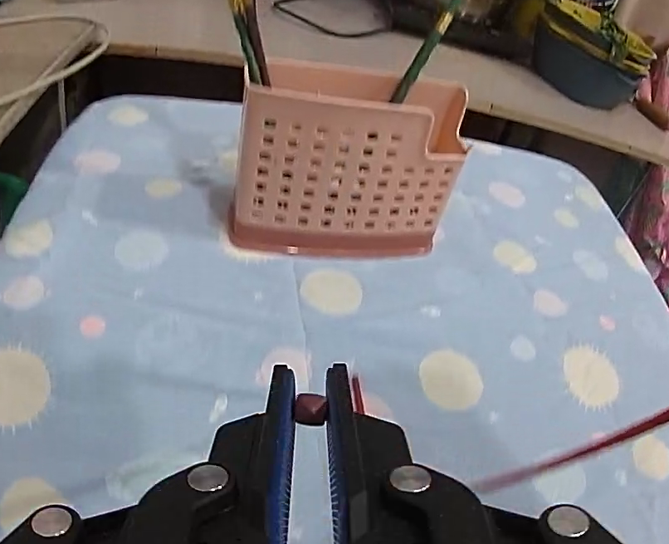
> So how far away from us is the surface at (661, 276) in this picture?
965 mm.
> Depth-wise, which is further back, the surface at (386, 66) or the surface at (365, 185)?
The surface at (386, 66).
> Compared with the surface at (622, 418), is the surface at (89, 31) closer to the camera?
No.
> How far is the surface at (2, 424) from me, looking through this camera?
267 mm.
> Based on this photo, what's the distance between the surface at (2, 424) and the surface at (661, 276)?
1173 mm.
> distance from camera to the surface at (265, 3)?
779 mm.
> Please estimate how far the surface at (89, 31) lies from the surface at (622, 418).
717 mm.
